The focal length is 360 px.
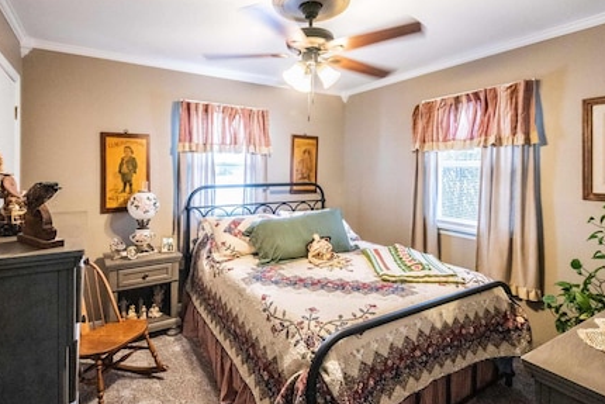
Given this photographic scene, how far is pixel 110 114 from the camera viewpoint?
3177mm

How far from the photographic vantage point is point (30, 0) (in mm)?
2233

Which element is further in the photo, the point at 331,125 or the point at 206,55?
the point at 331,125

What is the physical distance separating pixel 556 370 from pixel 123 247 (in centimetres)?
318

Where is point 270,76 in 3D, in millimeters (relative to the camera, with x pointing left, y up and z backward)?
(340, 1365, -3872)

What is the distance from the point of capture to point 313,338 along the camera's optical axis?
1.64 metres

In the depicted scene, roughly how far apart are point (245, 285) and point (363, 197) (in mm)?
2455

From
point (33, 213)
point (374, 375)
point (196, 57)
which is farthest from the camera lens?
point (196, 57)

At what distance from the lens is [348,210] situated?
4618 millimetres

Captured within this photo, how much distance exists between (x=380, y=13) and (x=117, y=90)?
2.35 metres

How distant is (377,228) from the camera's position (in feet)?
13.9

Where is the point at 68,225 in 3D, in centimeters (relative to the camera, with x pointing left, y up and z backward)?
(111, -11, -171)

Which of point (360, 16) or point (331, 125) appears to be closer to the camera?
point (360, 16)

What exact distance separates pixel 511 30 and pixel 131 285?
3567 millimetres

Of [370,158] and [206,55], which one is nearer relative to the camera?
[206,55]

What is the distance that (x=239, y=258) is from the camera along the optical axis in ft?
9.51

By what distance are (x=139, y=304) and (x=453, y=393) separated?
8.71 ft

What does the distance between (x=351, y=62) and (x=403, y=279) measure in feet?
4.97

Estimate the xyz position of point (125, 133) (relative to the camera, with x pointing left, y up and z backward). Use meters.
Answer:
(1.59, 0.63, -3.24)

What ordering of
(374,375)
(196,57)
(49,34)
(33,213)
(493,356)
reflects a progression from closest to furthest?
(33,213)
(374,375)
(493,356)
(49,34)
(196,57)

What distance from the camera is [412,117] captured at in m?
3.66

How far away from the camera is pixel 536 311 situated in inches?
111

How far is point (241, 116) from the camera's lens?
3716mm
